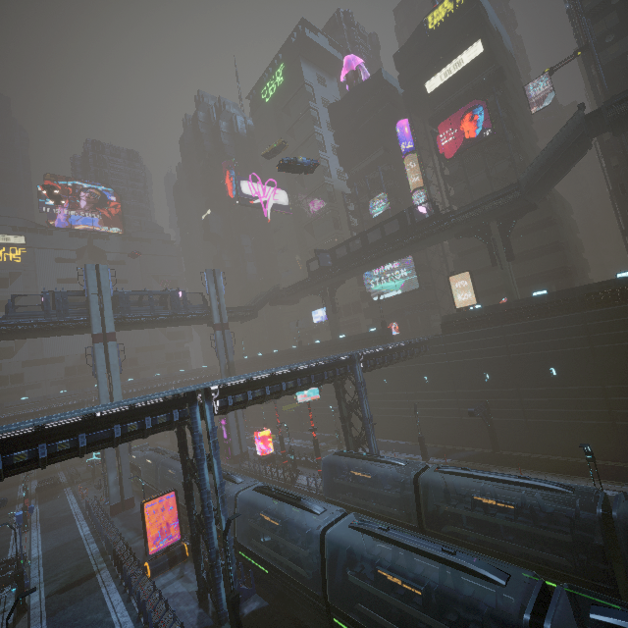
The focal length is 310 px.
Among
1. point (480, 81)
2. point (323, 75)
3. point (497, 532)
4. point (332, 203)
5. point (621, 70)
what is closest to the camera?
point (497, 532)

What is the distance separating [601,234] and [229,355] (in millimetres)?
89107

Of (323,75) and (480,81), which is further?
(323,75)

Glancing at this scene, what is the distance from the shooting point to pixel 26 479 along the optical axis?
53938 millimetres

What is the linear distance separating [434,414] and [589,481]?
46.8 ft

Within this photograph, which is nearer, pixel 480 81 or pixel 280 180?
pixel 480 81

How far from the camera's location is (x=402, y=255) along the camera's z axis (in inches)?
1658

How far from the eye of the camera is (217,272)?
151ft

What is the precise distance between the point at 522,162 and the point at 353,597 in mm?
45453

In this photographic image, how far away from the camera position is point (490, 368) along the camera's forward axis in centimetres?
3114

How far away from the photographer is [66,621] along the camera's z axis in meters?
18.5

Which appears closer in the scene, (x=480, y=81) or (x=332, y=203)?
(x=480, y=81)

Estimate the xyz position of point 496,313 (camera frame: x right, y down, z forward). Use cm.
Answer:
(1777, -5, 3066)

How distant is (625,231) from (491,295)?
1460cm

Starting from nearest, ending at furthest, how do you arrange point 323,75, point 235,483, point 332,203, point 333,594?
1. point 333,594
2. point 235,483
3. point 332,203
4. point 323,75

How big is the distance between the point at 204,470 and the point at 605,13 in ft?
173

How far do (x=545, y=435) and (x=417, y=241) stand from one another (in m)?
22.9

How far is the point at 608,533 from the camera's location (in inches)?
488

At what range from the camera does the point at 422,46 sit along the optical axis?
4516cm

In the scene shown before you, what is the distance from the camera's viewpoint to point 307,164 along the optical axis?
32.8 metres

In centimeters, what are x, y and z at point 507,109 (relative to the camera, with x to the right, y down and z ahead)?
(2442, -2578, 3956)

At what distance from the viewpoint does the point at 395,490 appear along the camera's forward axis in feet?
63.7

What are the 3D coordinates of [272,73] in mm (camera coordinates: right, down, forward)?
(-10334, -59697, 77812)
